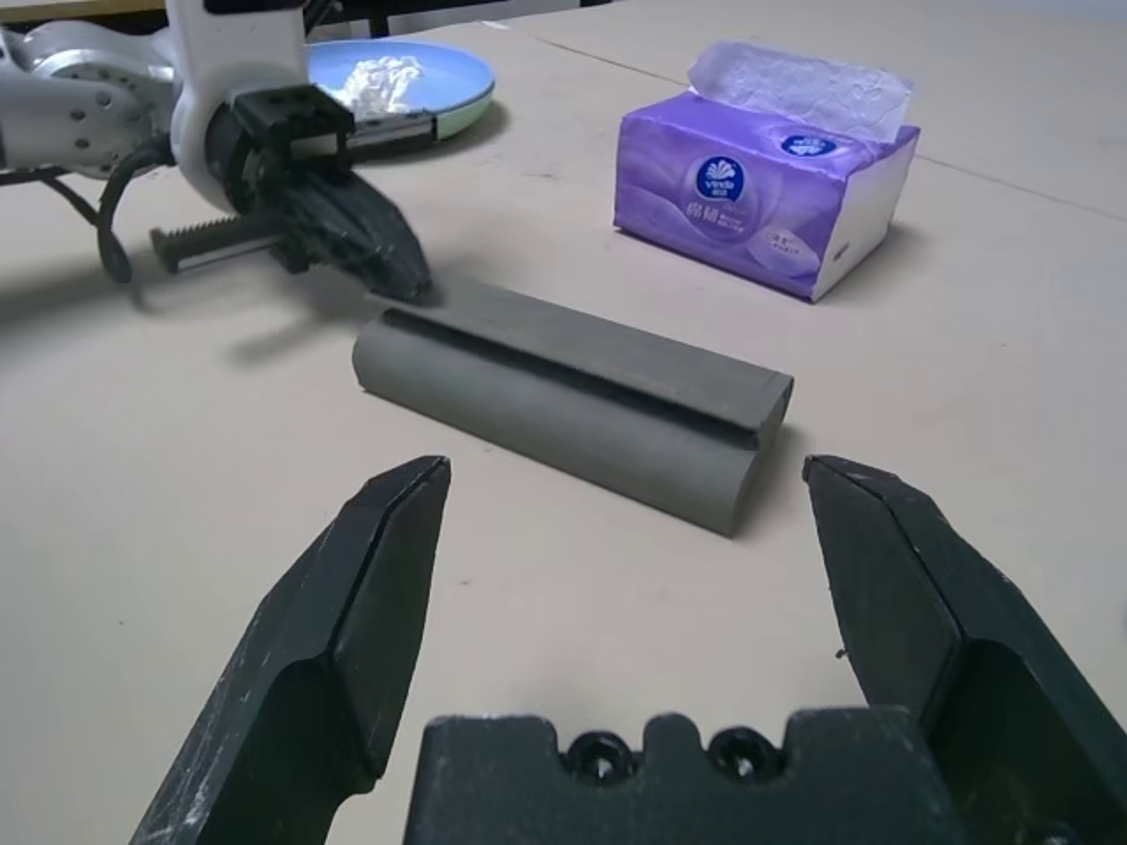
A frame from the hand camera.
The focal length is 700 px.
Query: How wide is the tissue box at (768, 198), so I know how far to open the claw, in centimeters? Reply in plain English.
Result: The true width of the tissue box at (768, 198) is 7.8cm.
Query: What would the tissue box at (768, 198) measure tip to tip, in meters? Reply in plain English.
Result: From one end to the other, the tissue box at (768, 198) is roughly 0.139m.
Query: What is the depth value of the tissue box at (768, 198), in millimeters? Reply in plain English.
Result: Relative to the camera, the tissue box at (768, 198) sits at a depth of 311mm.
